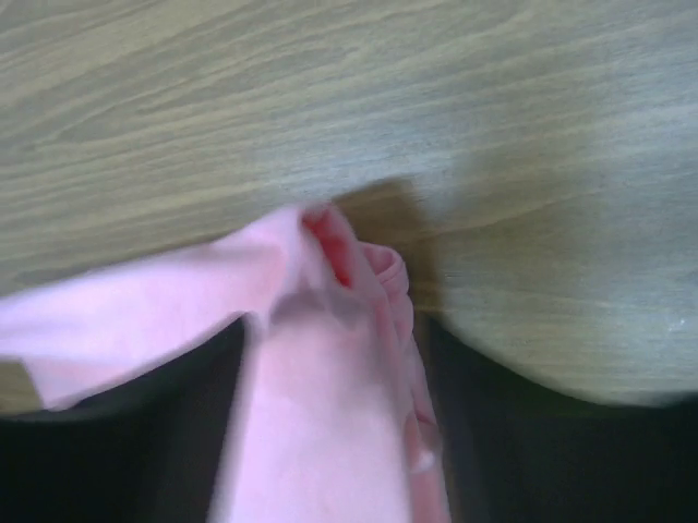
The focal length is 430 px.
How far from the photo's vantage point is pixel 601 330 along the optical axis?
0.564 feet

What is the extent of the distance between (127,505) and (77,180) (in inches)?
10.47

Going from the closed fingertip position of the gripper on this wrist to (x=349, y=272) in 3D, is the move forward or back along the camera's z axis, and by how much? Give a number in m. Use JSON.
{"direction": "forward", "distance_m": 0.044}

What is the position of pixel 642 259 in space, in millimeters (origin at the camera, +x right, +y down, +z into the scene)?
(109, -1, 159)

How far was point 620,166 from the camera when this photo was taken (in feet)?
0.50

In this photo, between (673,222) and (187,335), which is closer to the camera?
(673,222)

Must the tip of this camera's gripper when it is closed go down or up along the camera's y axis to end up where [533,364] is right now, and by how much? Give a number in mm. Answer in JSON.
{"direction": "down", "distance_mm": 25}

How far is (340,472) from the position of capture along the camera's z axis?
218 mm

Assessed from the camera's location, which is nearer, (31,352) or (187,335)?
(187,335)

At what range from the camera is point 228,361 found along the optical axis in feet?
0.36

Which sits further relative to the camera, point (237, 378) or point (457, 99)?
point (457, 99)

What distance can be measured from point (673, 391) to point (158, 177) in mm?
269

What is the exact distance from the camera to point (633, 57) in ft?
0.47

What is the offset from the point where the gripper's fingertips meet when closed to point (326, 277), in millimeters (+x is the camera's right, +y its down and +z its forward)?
(-6, -13, 48)

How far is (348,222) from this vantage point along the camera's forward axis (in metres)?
0.20

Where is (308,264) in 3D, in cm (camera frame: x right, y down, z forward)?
(-2.0, 0.0, 19.8)

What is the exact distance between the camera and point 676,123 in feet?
0.47

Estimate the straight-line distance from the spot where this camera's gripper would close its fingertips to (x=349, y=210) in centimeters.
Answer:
6.9

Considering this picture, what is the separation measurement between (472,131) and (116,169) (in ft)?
0.69

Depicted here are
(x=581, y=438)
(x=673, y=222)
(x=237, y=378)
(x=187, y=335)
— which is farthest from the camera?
(x=187, y=335)

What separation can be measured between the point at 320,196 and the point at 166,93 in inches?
4.07

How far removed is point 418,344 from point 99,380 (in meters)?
0.24

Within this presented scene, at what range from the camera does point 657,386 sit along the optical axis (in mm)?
169

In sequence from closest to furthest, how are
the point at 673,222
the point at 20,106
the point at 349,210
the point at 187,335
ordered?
the point at 673,222 → the point at 349,210 → the point at 187,335 → the point at 20,106

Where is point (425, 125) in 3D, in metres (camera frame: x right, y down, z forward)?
(0.031, -0.057, 0.177)

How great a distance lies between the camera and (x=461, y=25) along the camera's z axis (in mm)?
161

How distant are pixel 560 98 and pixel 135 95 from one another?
0.21m
